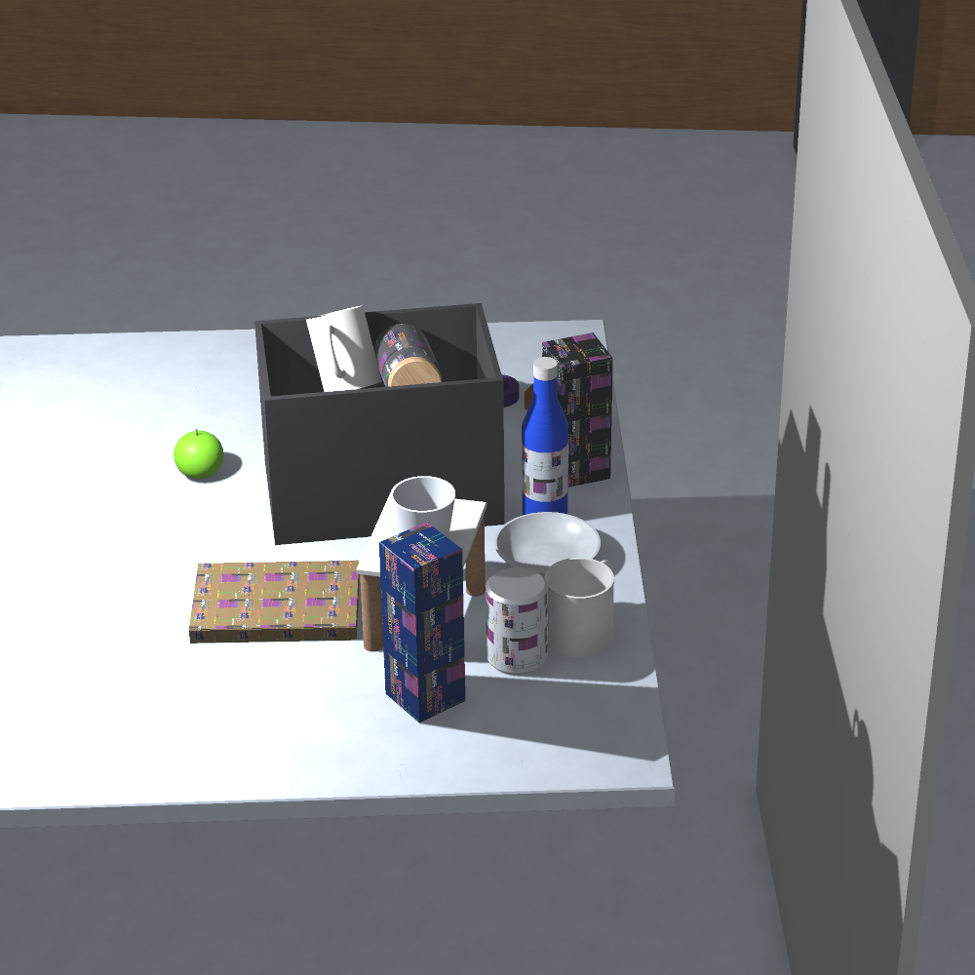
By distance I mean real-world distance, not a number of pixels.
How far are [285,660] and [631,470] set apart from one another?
83.71 inches

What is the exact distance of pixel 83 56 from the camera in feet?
20.790

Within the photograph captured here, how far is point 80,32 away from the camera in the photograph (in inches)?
248.05

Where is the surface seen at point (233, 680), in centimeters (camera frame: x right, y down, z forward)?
(-30.4, 23.0, 291.5)

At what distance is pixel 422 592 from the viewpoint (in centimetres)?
274.5

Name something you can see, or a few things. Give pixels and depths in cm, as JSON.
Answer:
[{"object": "box", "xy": [422, 621], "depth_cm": 276.7}, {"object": "can", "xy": [517, 620], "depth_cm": 286.8}]

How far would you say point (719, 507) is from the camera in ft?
15.984

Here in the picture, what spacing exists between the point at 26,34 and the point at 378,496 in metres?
3.560

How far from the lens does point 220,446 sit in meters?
3.264

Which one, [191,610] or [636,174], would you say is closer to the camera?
[191,610]

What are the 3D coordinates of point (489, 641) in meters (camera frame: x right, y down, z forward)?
(0.003, 0.183, 2.910)

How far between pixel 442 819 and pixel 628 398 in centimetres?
139.7

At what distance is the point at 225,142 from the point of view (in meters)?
6.285

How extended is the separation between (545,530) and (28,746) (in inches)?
28.85

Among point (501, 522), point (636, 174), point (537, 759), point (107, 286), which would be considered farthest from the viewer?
point (636, 174)

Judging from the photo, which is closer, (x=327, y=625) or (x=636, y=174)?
(x=327, y=625)

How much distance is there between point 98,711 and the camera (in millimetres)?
2869

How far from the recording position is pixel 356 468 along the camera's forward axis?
3100 millimetres
